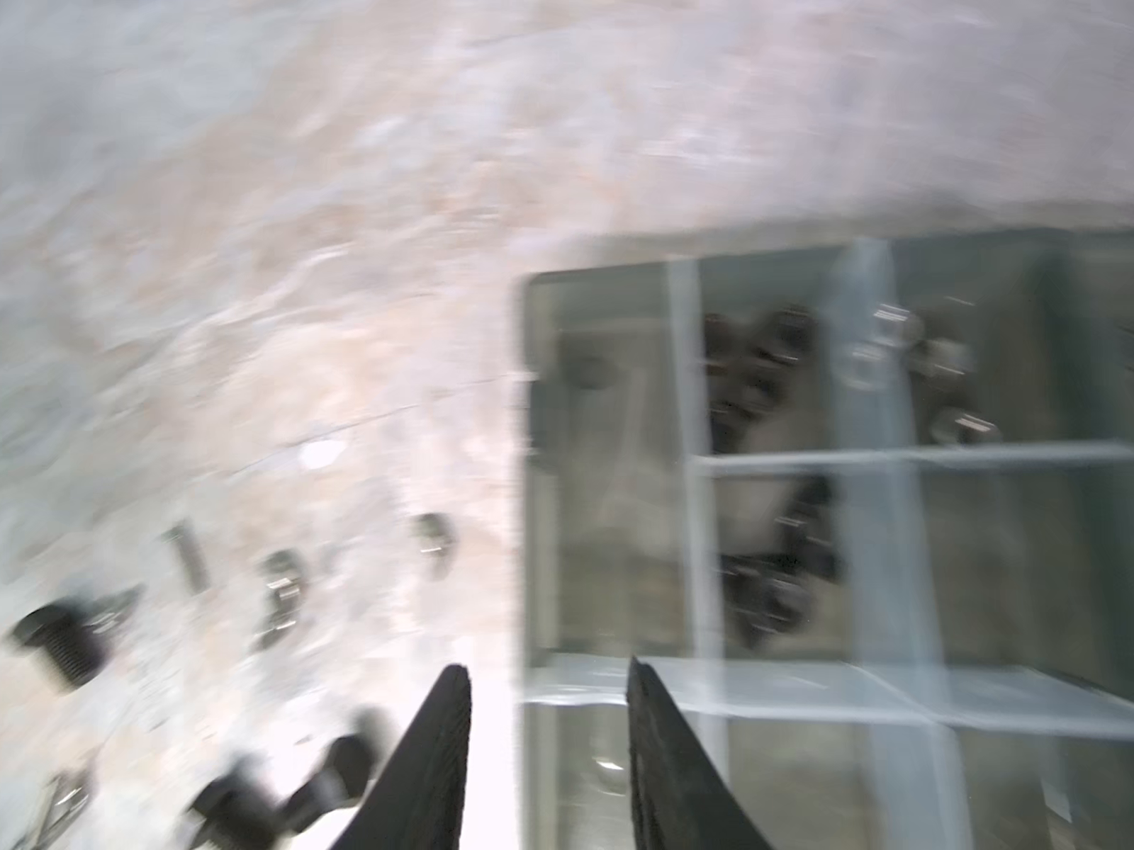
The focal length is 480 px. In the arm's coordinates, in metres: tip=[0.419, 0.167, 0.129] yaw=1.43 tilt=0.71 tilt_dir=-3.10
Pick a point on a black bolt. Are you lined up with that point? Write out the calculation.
Black bolt: at (53, 630)
Going straight down, the gripper lands at: (574, 609)
Gap right in the image ~ -0.264 m
Gap up in the image ~ -0.016 m
Image right, in the arm's axes = (cos(yaw), sin(yaw)) = (cos(1.43), sin(1.43)) = (0.140, 0.990)
Image up, in the arm's axes = (-sin(yaw), cos(yaw)) = (-0.990, 0.140)
Move = gap right * image right + gap up * image up = -0.264 * (0.140, 0.990) + (-0.016) * (-0.990, 0.140) = (-0.021, -0.264) m
Target = tip + move = (0.419, 0.167) + (-0.021, -0.264) = (0.398, -0.097) m
Length of the move = sqrt((-0.021)**2 + (-0.264)**2) = 0.265 m
Lined up (within 0.02 m)? 0.265 >= 0.02, so no
